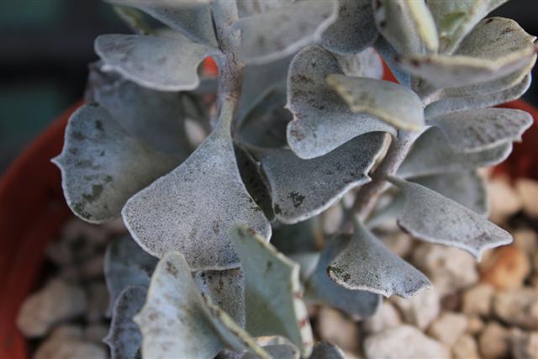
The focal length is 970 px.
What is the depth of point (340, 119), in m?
0.181
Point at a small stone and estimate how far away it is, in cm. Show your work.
Pixel: (50, 308)
Edge pixels: (18, 326), (81, 289)
Span in pixels = sqrt((81 - 18)^2 + (326 - 289)^2) = 73 px
Actual span ≈ 1.8 cm
Distance = focal length * actual span / span in pixels = 970 * 1.8 / 73 = 23.9 cm
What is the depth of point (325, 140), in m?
0.179
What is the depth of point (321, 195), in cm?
18.2
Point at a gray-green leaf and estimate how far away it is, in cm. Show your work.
Pixel: (197, 205)
Edge pixels: (159, 256), (231, 104)
Span in pixels = sqrt((231 - 159)^2 + (256 - 104)^2) = 168 px
Actual span ≈ 3.2 cm
Distance = focal length * actual span / span in pixels = 970 * 3.2 / 168 = 18.5 cm
